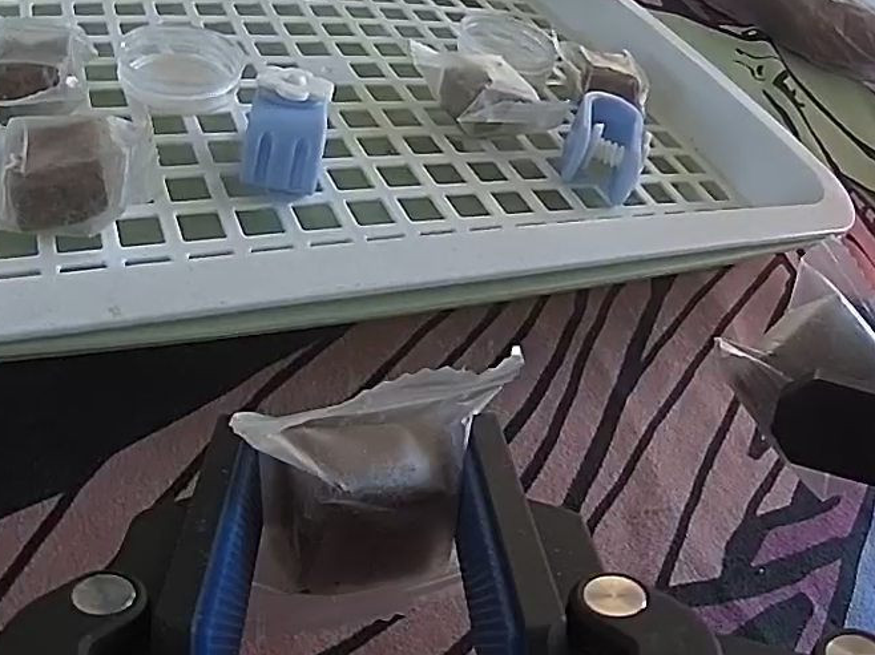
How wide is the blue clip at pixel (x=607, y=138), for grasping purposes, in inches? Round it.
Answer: ~1 inch
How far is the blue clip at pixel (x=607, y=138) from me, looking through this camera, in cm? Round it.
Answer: ~26 centimeters
